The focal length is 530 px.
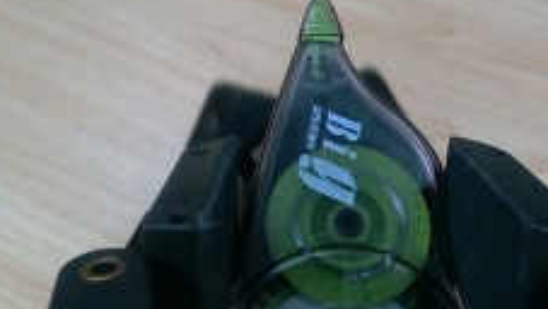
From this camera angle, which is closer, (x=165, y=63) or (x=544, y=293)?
(x=544, y=293)

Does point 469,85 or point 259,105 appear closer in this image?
point 259,105

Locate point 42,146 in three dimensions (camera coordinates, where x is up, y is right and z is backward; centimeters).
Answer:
(0.4, -11.1, -25.4)

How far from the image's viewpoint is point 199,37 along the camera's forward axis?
28.7 centimetres

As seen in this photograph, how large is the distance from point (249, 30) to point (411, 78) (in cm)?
9.1

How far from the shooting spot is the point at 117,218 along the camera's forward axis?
23.2cm

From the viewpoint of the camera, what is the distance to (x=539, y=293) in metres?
0.068

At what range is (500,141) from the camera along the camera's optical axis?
9.56 inches

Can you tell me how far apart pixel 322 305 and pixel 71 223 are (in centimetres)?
17.7

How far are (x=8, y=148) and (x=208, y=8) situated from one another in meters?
0.129

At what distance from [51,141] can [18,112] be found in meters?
0.028

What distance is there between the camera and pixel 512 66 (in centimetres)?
26.7

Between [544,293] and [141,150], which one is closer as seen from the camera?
[544,293]

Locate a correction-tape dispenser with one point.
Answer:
[336, 266]

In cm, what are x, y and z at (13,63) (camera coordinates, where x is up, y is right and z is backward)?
(4.8, -13.9, -28.4)

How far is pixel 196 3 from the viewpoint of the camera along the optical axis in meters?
0.302

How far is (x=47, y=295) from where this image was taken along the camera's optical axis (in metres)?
0.214

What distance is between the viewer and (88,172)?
245mm
